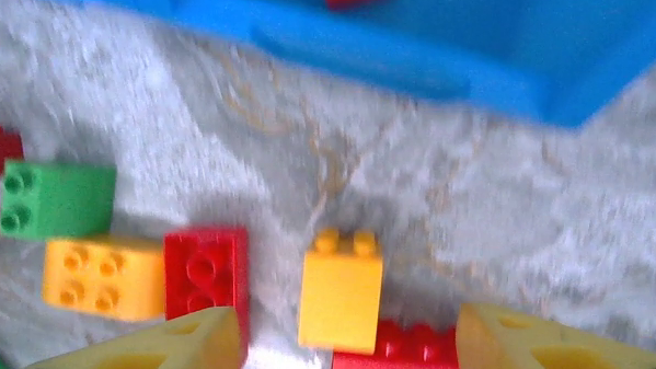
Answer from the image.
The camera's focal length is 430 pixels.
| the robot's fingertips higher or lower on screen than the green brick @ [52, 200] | lower |
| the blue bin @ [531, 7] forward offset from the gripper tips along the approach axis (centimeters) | 12.9 |
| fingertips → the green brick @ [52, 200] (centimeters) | 15.3 |
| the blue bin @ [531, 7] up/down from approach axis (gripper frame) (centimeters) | up: 5.5 |
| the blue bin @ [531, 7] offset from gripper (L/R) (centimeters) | right: 8.2 |
